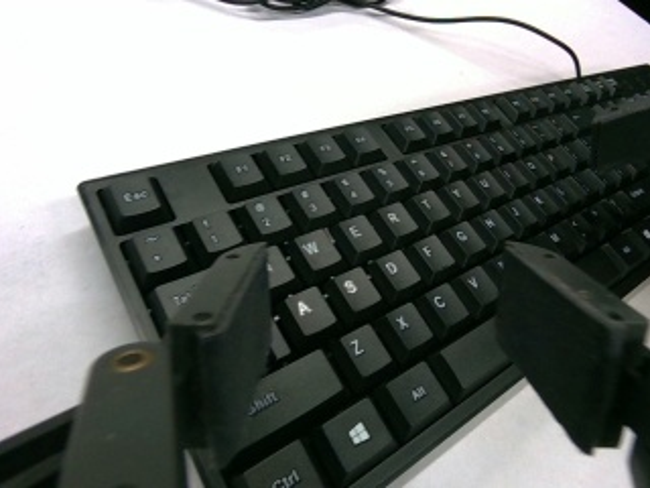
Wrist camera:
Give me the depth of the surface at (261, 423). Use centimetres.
I'd estimate 12.0 cm.
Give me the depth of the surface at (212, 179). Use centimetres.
I'd estimate 16.4 cm.
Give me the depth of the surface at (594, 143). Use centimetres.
I'd estimate 17.2 cm.
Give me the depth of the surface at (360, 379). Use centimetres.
I'd estimate 13.4 cm.
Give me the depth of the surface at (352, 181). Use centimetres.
I'd estimate 17.7 cm.
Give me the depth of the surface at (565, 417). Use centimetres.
I'd estimate 7.6 cm.
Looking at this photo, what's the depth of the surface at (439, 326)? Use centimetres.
Approximately 15.3 cm.
